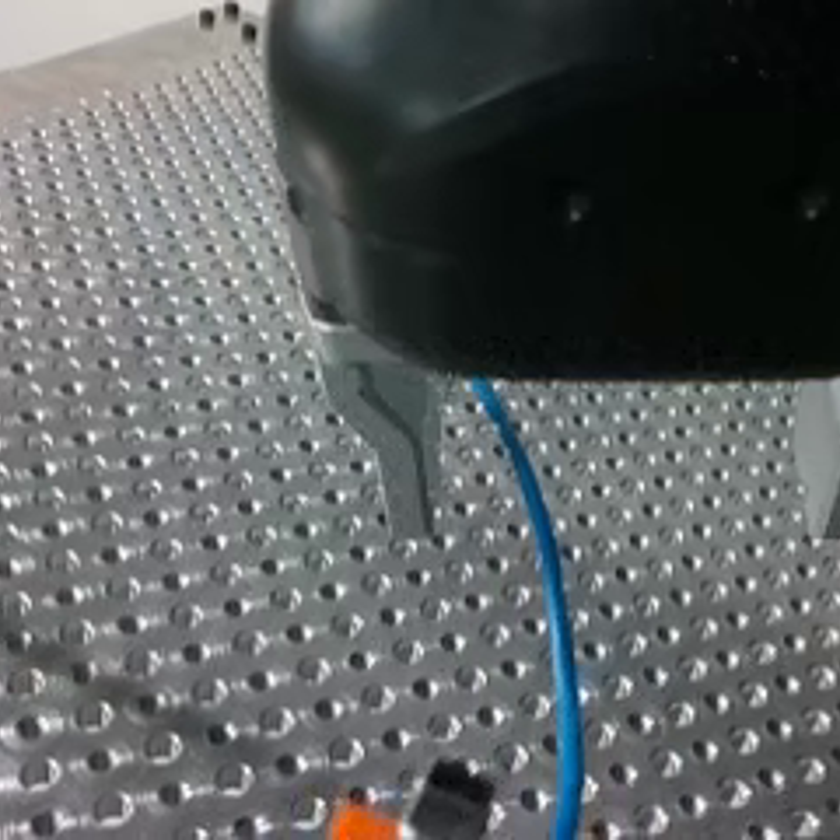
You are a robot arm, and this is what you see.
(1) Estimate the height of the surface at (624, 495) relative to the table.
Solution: It's 0 millimetres up.
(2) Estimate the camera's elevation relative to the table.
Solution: The camera is at 234 millimetres.
